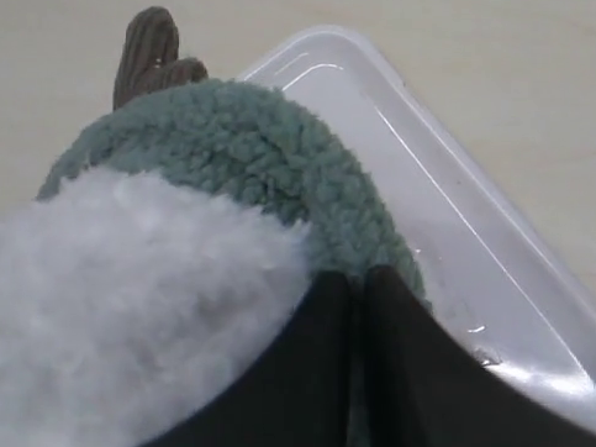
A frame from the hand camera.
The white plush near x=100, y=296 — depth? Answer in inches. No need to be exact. Roughly 5 inches.
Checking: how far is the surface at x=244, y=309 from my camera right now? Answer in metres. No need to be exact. Its depth is about 0.12 metres.
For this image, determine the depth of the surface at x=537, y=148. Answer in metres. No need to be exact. 0.28 metres.
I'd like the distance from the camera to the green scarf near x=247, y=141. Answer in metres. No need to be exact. 0.14 metres from the camera.
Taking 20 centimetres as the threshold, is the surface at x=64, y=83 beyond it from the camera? yes
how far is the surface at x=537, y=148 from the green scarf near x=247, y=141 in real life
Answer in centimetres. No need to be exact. Around 19 centimetres, point to point.
